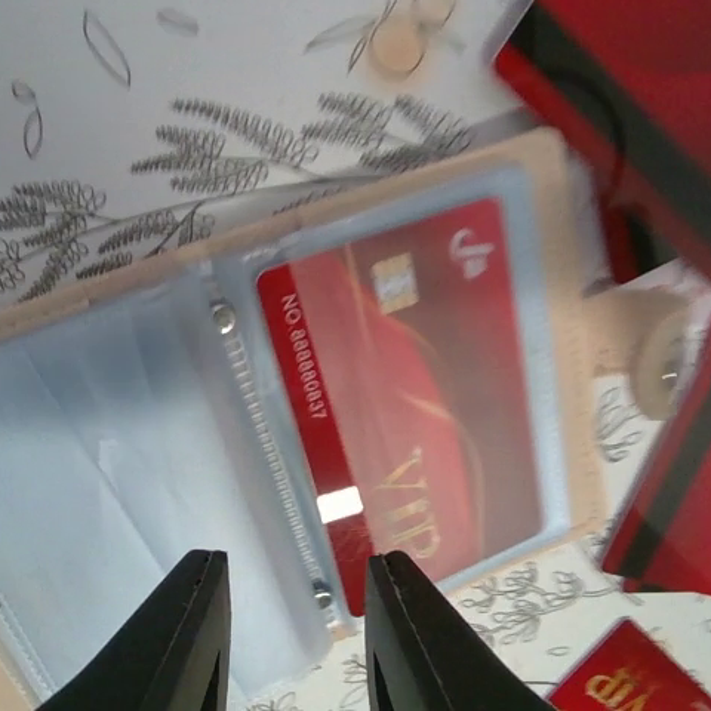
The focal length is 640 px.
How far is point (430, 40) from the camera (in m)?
0.126
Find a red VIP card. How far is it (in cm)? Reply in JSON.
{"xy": [393, 307], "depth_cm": 13.0}
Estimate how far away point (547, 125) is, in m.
0.134
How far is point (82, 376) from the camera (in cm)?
12.2
